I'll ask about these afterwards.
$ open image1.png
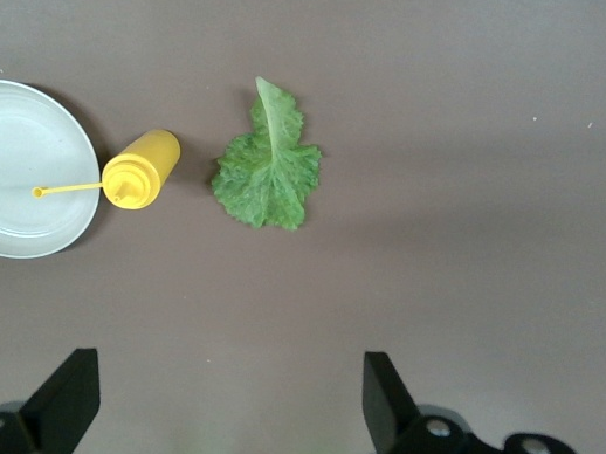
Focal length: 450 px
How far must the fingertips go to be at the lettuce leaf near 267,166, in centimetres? About 34.0 cm.
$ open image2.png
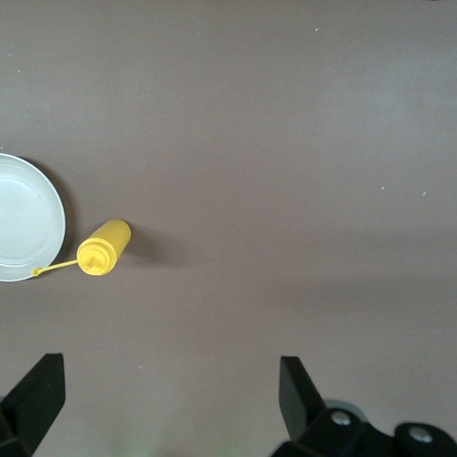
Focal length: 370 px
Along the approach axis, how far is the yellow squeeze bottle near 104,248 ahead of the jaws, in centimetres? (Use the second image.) About 27.4 cm.
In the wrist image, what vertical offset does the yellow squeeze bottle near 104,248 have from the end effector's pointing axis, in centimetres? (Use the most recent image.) Up by 0.7 cm.
